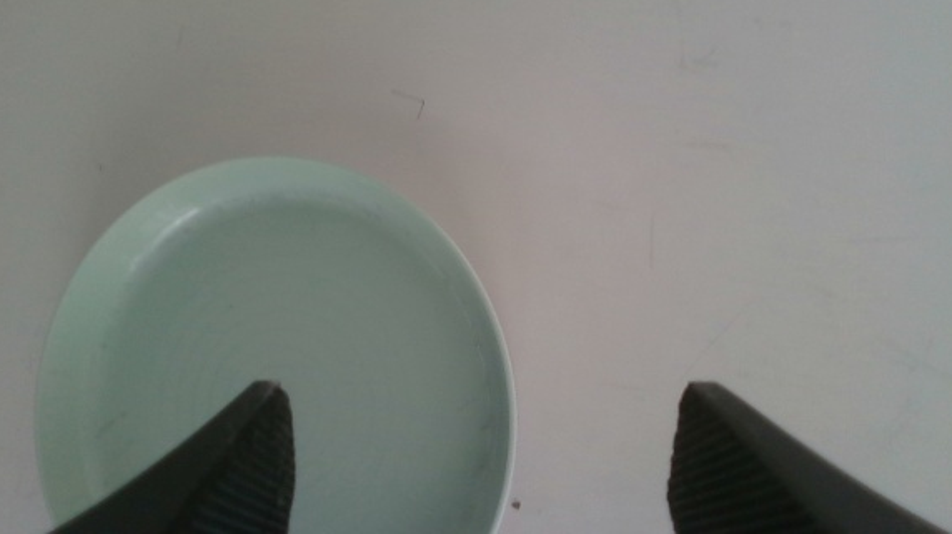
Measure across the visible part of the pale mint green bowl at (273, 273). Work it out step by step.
Actual size ≈ 16.3 cm
Opposite edges: (50, 334), (504, 356)
Size in the image = sqrt((504 - 50)^2 + (356 - 334)^2) = 455 px
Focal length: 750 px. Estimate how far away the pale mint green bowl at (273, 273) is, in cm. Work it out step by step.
Distance from the camera = focal length * actual size / size in the image = 750 * 16.3 / 455 = 26.9 cm
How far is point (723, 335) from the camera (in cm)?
26.2
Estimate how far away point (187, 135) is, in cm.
32.2
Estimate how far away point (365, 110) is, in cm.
30.7
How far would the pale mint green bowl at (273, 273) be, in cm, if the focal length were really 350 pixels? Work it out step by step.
Distance from the camera = focal length * actual size / size in the image = 350 * 16.3 / 455 = 12.5 cm
